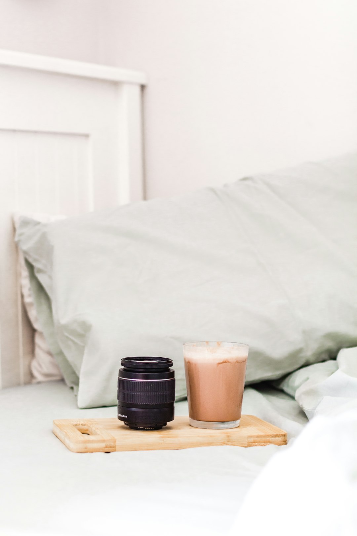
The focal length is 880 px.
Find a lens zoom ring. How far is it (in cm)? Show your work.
Location: (146, 391)
Opposite edges: (118, 391), (174, 392)
Size in the image = sqrt((174 - 118)^2 + (392 - 391)^2) = 56 px
Real size: about 6.7 cm
Depth = focal length * real size / size in the image = 880 * 6.7 / 56 = 105.3 cm
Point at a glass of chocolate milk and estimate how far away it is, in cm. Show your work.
Location: (215, 382)
Opposite edges: (215, 341), (215, 427)
Size in the image = 427 - 341 = 86 px
Real size: about 10.3 cm
Depth = focal length * real size / size in the image = 880 * 10.3 / 86 = 105.4 cm
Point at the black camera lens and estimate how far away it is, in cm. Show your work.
Location: (146, 392)
Opposite edges: (145, 429), (147, 357)
Size in the image = sqrt((147 - 145)^2 + (429 - 357)^2) = 72 px
Real size: about 8.6 cm
Depth = focal length * real size / size in the image = 880 * 8.6 / 72 = 105.1 cm
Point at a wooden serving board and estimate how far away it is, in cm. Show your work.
Location: (162, 437)
Opposite edges: (54, 434), (286, 434)
Size in the image = 286 - 54 = 232 px
Real size: about 26.8 cm
Depth = focal length * real size / size in the image = 880 * 26.8 / 232 = 101.7 cm
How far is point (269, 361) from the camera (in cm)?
122.8
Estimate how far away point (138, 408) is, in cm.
103.6
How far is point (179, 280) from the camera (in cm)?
126.7
